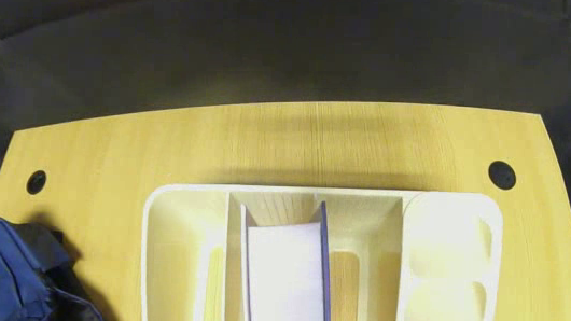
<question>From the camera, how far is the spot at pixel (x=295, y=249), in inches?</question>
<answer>4.7 in.</answer>
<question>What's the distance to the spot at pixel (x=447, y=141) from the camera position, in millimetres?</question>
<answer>539 mm.</answer>
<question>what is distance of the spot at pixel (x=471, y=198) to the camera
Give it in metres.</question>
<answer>0.293 m.</answer>
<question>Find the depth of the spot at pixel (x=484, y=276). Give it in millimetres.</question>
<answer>275 mm.</answer>
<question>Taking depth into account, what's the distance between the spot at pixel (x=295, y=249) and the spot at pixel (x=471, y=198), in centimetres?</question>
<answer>24.4 cm.</answer>
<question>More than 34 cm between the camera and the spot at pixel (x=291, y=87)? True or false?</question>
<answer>True.</answer>
